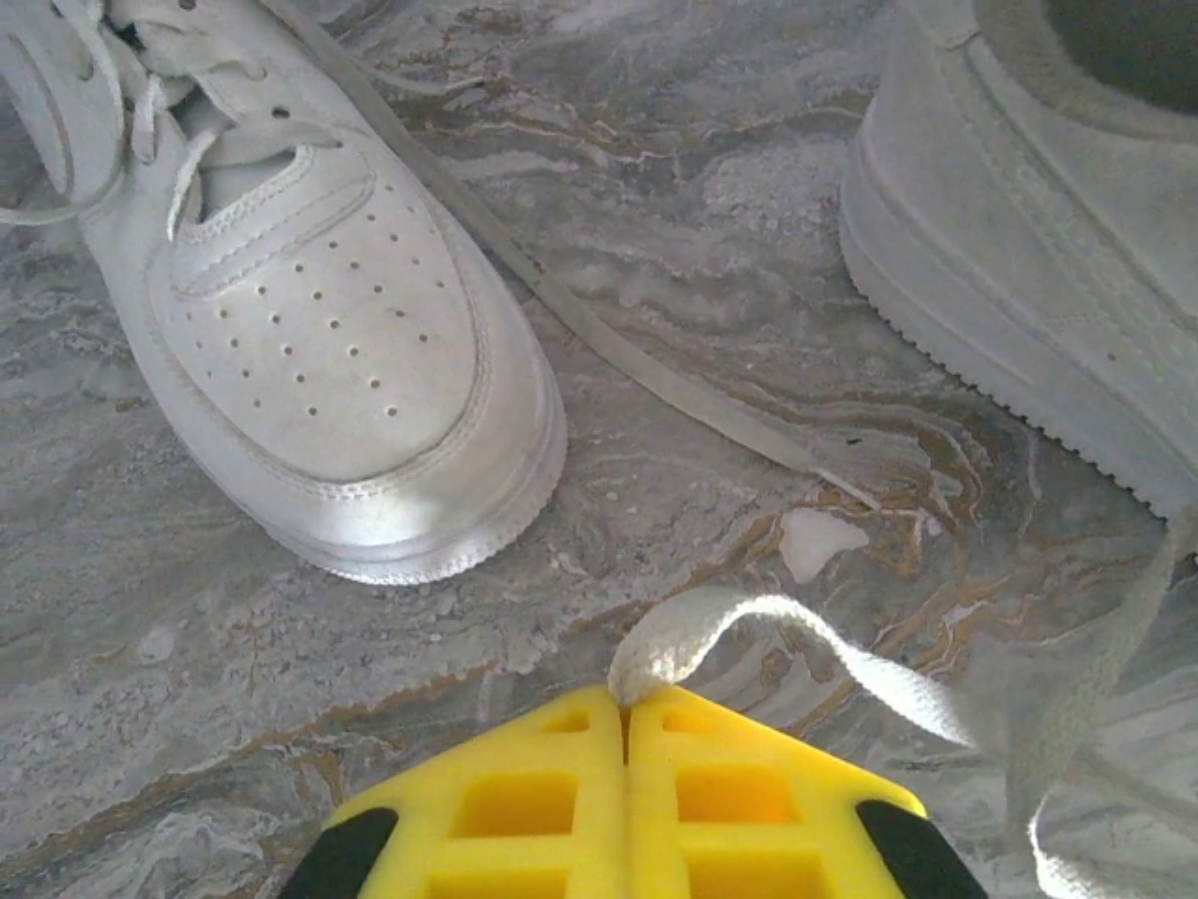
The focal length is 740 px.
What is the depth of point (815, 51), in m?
0.256
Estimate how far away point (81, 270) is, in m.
0.262
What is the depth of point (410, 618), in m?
0.193
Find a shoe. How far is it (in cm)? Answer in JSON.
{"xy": [334, 351], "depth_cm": 15.9}
